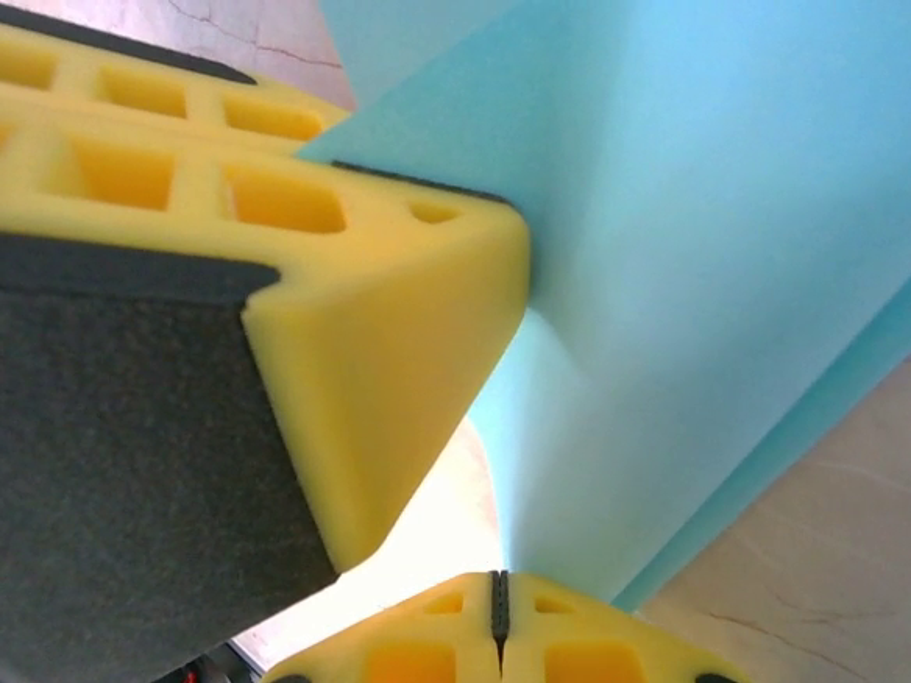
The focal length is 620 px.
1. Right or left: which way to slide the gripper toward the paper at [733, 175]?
Right
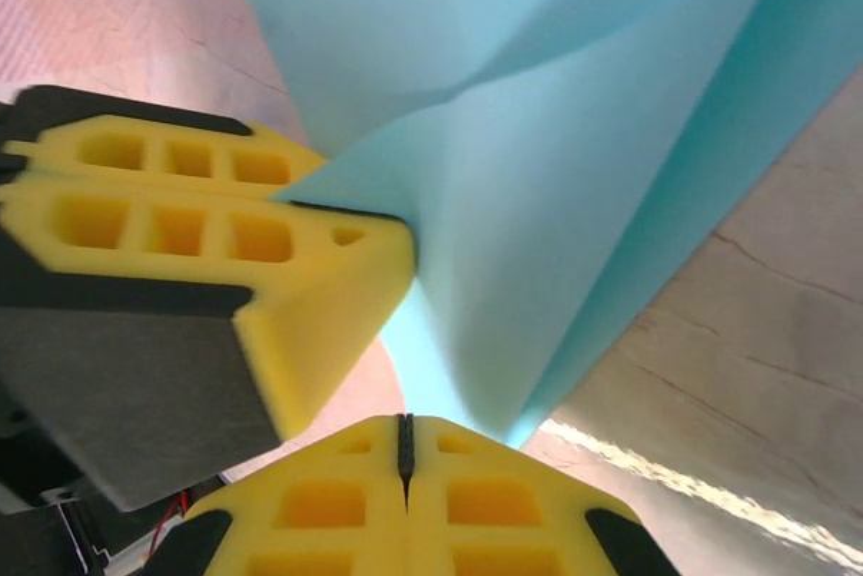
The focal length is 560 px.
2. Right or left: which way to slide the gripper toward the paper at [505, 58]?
Right
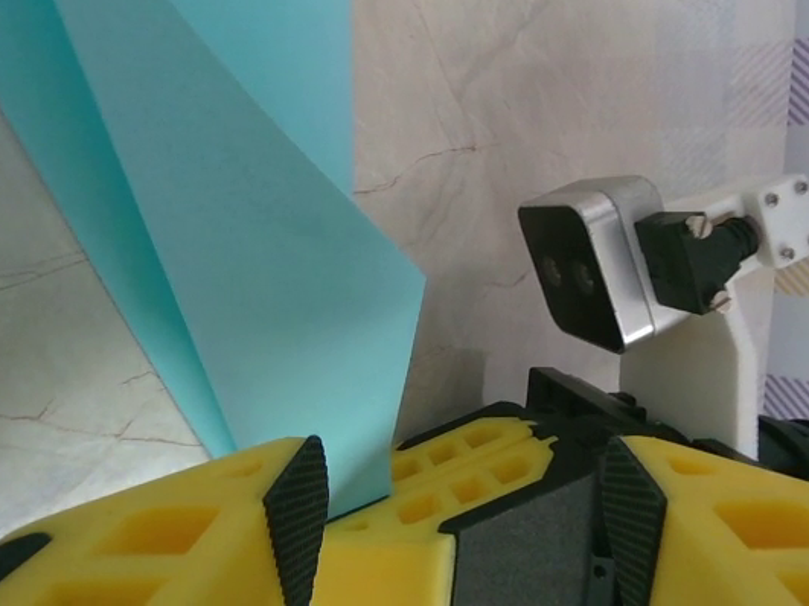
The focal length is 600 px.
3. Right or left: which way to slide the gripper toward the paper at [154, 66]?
Left
